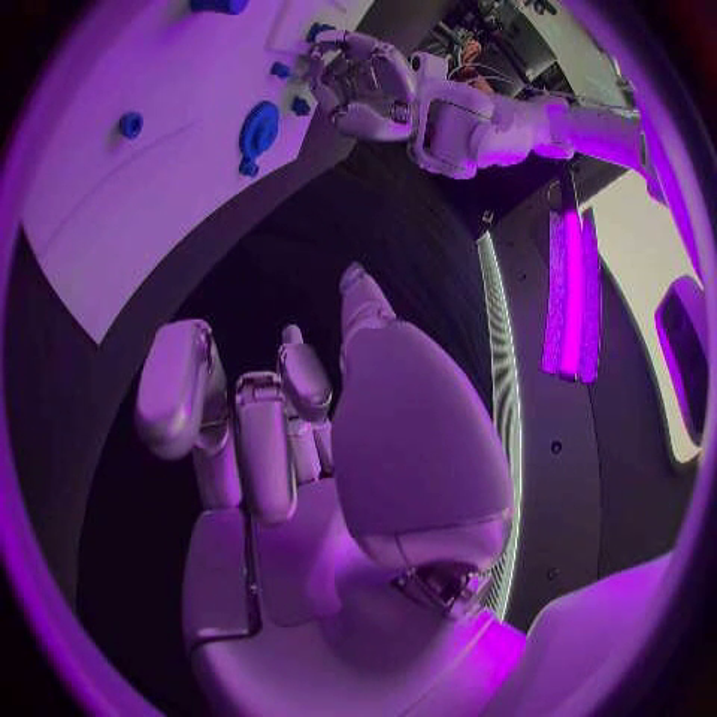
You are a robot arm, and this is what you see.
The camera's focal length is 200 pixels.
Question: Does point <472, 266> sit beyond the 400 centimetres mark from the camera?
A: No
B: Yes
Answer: A

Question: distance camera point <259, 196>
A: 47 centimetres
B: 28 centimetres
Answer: B

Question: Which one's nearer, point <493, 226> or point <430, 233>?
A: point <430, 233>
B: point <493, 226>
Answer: A

